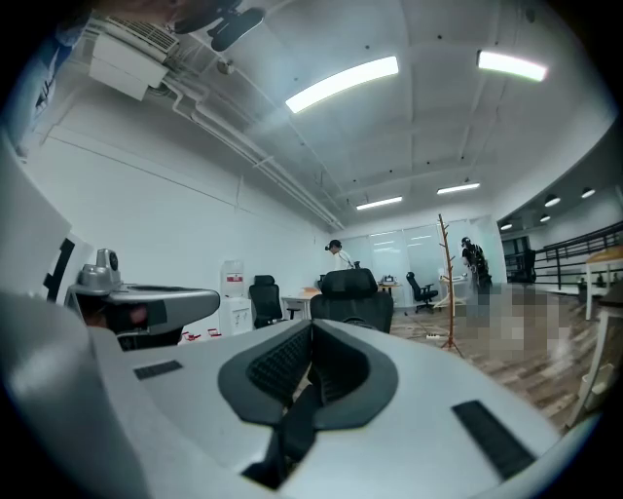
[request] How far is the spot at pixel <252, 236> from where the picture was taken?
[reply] 2.13 m.
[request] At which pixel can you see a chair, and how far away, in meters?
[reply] <350, 293>, 0.86 m
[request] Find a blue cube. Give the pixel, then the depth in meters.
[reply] I don't see a blue cube.
